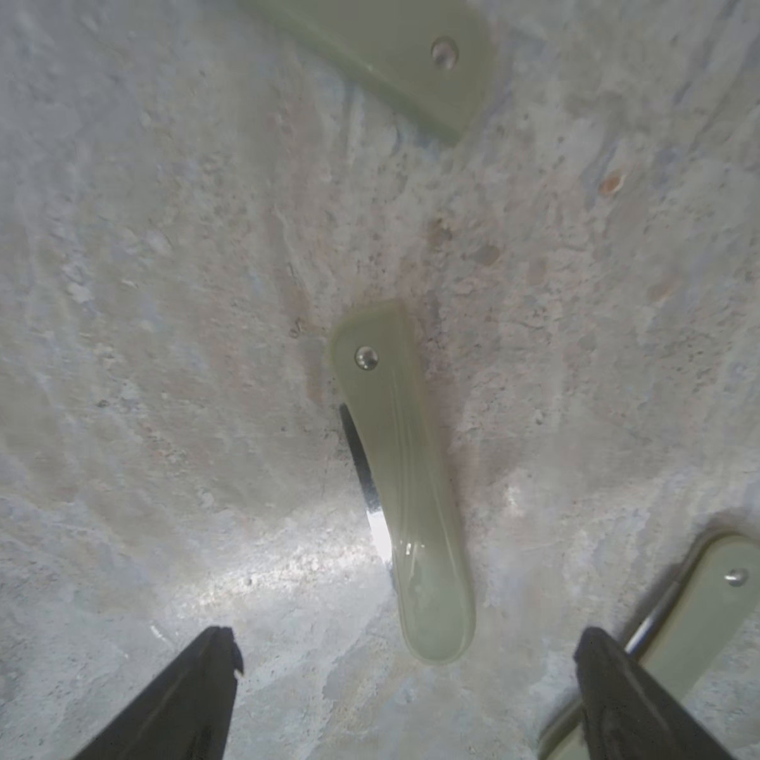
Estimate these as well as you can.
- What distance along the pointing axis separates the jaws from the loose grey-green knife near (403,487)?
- ~0.032 m
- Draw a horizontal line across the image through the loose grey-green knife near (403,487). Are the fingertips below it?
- yes
